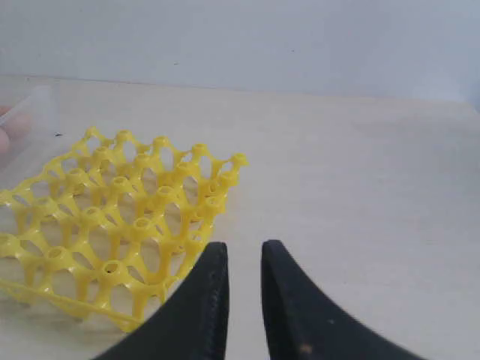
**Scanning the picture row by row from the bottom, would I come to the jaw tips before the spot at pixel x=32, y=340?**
No.

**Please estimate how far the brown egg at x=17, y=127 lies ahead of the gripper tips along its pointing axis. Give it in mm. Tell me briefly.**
About 342 mm along the axis.

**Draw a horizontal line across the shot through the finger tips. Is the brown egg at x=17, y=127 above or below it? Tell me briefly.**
The brown egg at x=17, y=127 appears above the finger tips in the shot.

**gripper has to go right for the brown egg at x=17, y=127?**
no

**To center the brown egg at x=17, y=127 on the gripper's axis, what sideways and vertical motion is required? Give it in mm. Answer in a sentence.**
Move the gripper 265 mm left and 40 mm down.

